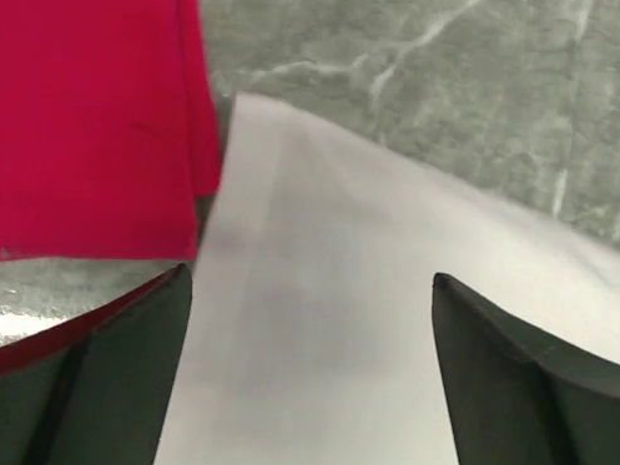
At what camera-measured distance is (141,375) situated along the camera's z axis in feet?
0.38

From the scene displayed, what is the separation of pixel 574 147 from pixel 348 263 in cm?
16.8

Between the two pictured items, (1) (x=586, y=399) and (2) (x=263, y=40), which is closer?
(1) (x=586, y=399)

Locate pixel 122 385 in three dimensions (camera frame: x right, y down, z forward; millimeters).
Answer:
(-39, 32, 104)

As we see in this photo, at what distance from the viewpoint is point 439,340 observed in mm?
145

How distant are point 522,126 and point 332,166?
4.89 inches

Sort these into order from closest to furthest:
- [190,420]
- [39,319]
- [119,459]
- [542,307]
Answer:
[119,459] → [39,319] → [190,420] → [542,307]

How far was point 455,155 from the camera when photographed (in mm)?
277

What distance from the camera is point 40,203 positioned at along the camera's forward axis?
191mm

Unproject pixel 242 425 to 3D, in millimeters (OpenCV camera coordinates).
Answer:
(-36, 104, 265)

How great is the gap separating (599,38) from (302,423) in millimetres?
296

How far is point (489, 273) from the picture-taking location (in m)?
0.30

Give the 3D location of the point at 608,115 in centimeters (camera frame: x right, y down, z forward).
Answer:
(19.4, -7.6, 30.6)

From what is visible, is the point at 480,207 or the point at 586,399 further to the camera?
the point at 480,207

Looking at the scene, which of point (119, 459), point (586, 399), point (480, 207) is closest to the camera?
point (586, 399)

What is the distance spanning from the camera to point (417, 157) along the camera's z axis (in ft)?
0.88

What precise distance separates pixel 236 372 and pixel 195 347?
2.6 centimetres

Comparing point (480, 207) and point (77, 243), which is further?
point (480, 207)

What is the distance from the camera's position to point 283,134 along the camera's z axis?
24.4cm

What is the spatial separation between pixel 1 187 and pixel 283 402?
17.2cm

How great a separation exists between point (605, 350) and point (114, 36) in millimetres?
365

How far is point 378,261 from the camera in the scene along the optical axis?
0.27 m

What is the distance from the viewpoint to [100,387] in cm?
9.5
